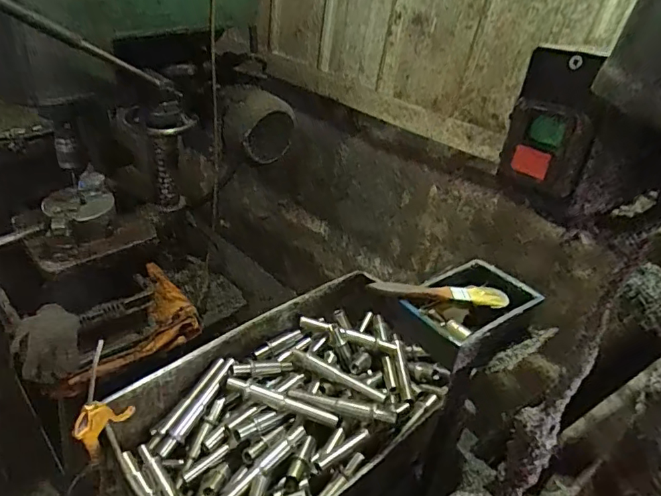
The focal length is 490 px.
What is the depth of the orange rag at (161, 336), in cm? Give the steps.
Opposite edges: (163, 269), (52, 398)
Physical span across the line of sight ≈ 42.7 cm
Span in the image = √((163 − 52)² + (398 − 269)²) = 170 px
Distance from the camera = focal length × physical span ÷ span in the image = 490 × 42.7 ÷ 170 = 123.1 cm
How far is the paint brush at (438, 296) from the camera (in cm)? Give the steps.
Opposite edges: (367, 286), (509, 299)
Physical span across the line of sight ≈ 16.6 cm
Span in the image = √((509 − 367)² + (299 − 286)²) = 143 px
Distance from the camera = focal length × physical span ÷ span in the image = 490 × 16.6 ÷ 143 = 56.9 cm
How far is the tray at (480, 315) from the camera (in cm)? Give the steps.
Opposite edges: (400, 303), (544, 297)
Physical span across the line of sight ≈ 17.2 cm
Span in the image = √((544 − 400)² + (303 − 297)²) = 144 px
Distance from the camera = focal length × physical span ÷ span in the image = 490 × 17.2 ÷ 144 = 58.5 cm
